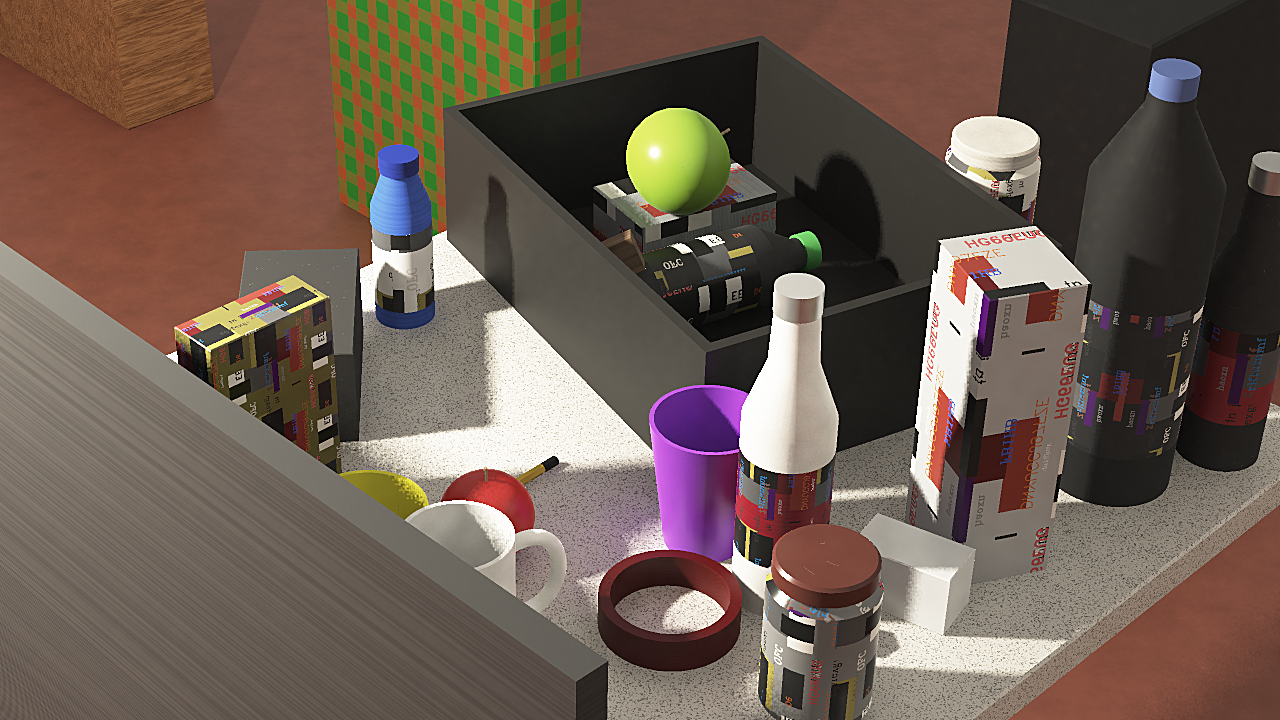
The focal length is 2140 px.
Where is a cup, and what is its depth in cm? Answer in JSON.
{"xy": [698, 475], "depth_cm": 136.3}
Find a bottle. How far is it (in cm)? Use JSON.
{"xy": [402, 241], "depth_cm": 160.1}
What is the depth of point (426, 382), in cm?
158.4
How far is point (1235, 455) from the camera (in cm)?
150.5
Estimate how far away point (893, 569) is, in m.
1.353
